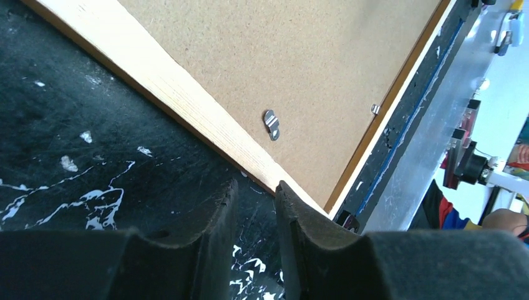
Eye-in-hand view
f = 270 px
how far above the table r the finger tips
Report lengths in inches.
The fingertips are 0.7 inches off the table.
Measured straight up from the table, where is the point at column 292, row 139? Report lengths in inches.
The point at column 292, row 139 is 0.0 inches above the table.
